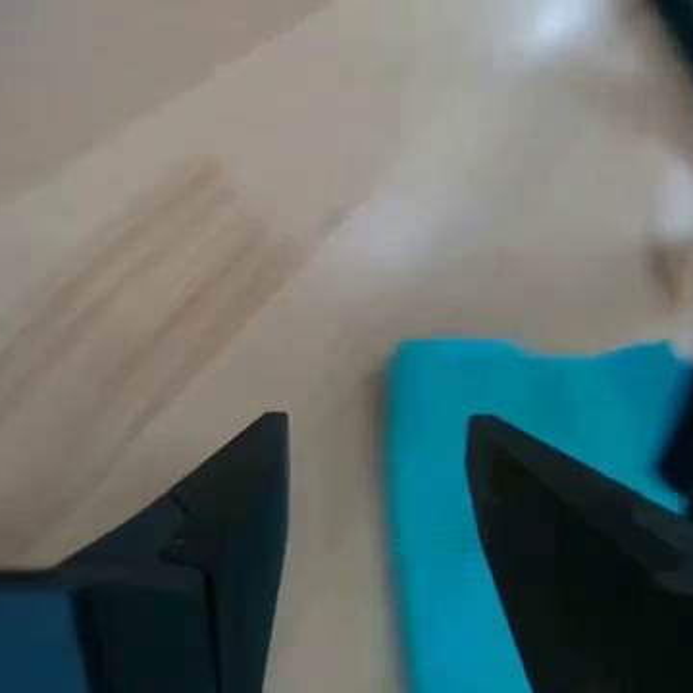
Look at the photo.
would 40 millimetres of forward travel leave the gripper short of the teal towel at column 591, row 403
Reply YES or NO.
YES
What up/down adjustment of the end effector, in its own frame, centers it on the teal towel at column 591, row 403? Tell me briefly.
You'd move 0.028 metres down.
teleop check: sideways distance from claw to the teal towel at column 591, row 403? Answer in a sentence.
The TCP must translate sideways to align with the teal towel at column 591, row 403, by 0.076 metres to the right.
